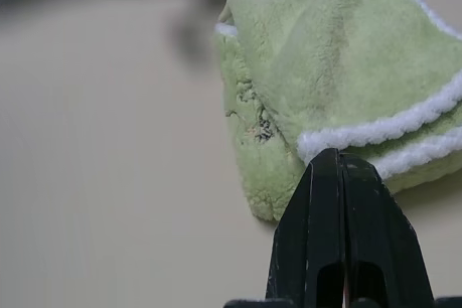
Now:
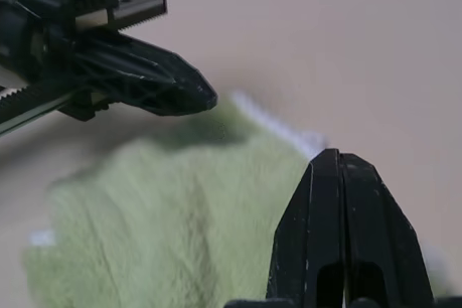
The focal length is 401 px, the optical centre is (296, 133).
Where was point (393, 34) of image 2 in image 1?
out of view
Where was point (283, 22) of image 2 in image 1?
out of view
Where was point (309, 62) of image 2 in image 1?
out of view
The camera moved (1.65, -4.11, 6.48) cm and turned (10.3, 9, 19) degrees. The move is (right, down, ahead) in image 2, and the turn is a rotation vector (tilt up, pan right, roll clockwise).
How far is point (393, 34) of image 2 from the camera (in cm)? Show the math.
Same point in image 1: out of view, so can't triangulate
Depth by eye ~ 38.1 cm
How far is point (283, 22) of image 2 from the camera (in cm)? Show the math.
Same point in image 1: out of view, so can't triangulate
Depth by eye ~ 43.0 cm
